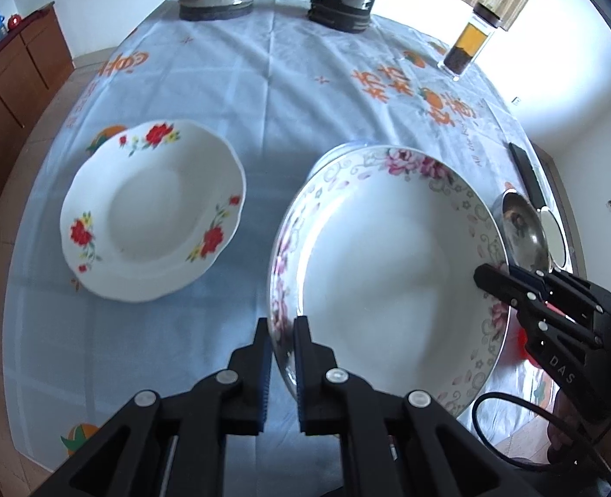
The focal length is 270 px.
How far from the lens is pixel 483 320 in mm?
158

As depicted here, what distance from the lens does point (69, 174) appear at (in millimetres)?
205

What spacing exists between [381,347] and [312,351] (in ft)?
0.249

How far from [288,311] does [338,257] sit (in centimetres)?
4.4

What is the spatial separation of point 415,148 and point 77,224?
0.398 metres

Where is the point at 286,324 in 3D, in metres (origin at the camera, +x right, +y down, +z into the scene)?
(-0.009, 0.036, 0.124)

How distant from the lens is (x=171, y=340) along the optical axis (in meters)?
0.186

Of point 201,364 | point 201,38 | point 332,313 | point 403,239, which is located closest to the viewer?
point 332,313

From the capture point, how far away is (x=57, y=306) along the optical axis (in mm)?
164

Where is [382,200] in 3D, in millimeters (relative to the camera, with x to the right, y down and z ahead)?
(49, -30, 162)

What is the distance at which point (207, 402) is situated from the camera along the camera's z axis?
6.1 cm

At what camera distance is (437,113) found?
368mm

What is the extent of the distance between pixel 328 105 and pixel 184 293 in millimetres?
279

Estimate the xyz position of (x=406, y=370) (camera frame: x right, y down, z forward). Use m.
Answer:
(0.067, 0.078, 0.151)

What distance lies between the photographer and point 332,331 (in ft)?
0.470

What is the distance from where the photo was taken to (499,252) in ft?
0.513

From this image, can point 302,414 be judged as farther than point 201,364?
No

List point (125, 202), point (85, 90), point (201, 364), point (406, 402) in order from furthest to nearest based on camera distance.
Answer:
1. point (85, 90)
2. point (125, 202)
3. point (201, 364)
4. point (406, 402)

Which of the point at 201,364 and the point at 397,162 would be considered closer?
the point at 397,162

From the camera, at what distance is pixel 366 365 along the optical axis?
0.145 meters

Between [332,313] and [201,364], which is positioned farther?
[201,364]

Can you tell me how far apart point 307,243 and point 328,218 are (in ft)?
0.065

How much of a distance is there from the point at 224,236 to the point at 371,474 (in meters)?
0.181
